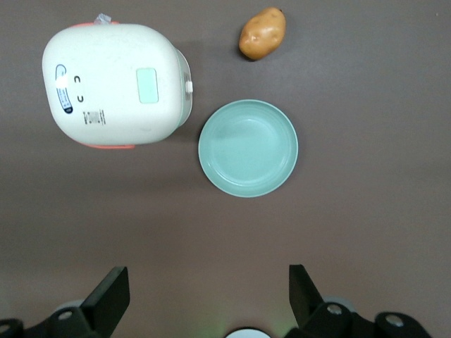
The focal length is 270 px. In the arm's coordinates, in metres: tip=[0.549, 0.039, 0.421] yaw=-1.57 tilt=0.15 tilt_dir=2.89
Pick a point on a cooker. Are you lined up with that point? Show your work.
Cooker: at (113, 84)
Spot straight below the gripper: (232, 140)
Offset right in the picture ≈ -0.150 m
Offset up in the picture ≈ 0.107 m
Picture right, in the arm's axes = (cos(yaw), sin(yaw)) = (cos(-1.57), sin(-1.57)) = (0.001, -1.000)
Picture up, in the arm's axes = (-sin(yaw), cos(yaw)) = (1.000, 0.001)
Move = offset right * picture right + offset up * picture up = -0.150 * (0.001, -1.000) + 0.107 * (1.000, 0.001) = (0.107, 0.150) m
Goal = tip + move = (0.549, 0.039) + (0.107, 0.150) = (0.656, 0.189) m
Distance to move = sqrt(0.107^2 + 0.150^2) = 0.184 m
Lined up (within 0.02 m)? 0.184 >= 0.02, so no
